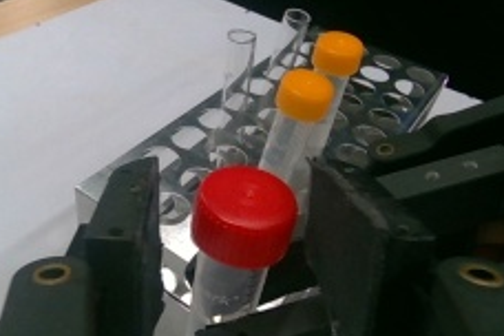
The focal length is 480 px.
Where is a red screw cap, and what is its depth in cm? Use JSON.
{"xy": [246, 202], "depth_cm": 10.0}
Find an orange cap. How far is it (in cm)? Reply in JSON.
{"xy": [303, 91], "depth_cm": 18.0}
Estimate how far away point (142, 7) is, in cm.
52.1
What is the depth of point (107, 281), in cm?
8.0
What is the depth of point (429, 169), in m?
0.136
